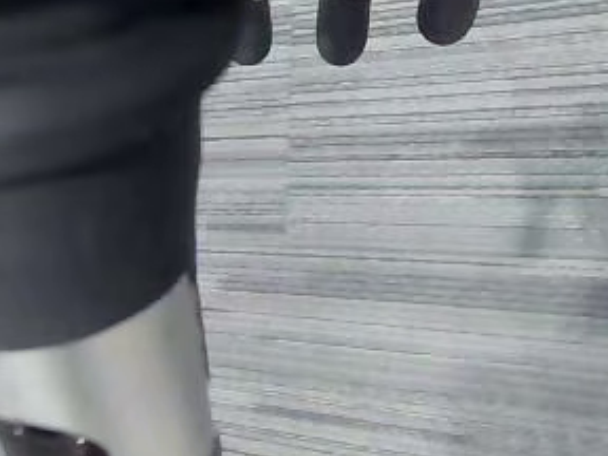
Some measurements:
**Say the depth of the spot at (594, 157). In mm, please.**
About 523mm

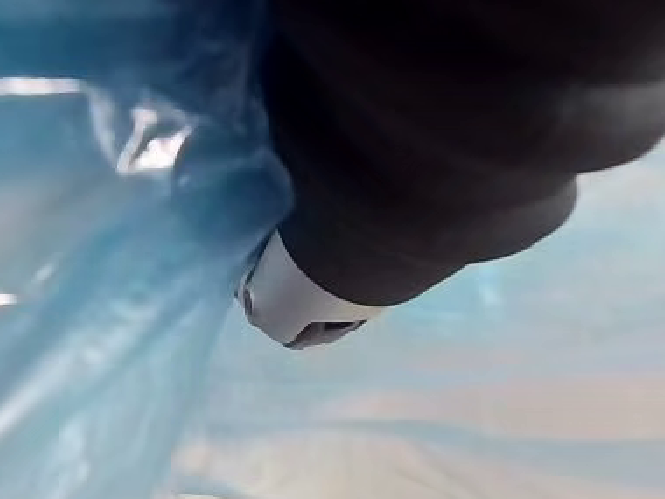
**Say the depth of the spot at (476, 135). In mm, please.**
About 63mm

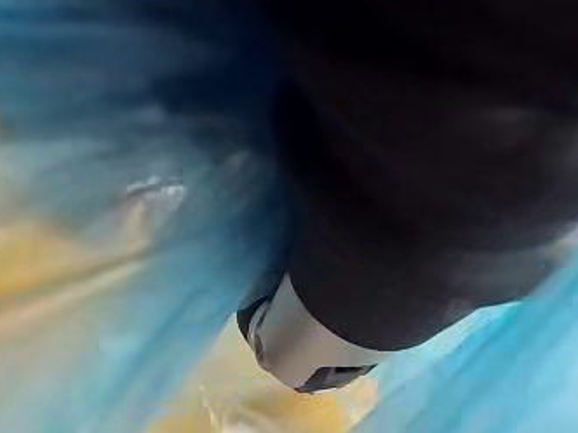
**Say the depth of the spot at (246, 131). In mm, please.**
About 142mm

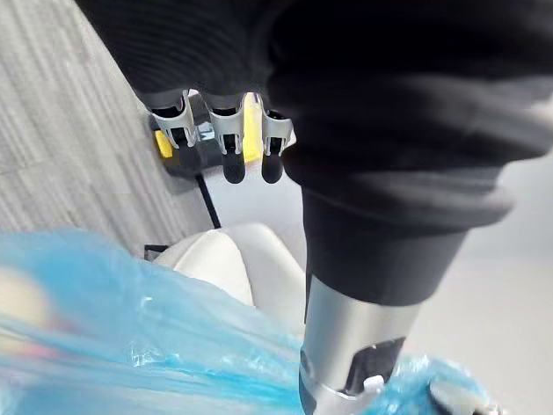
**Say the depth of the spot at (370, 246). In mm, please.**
About 60mm

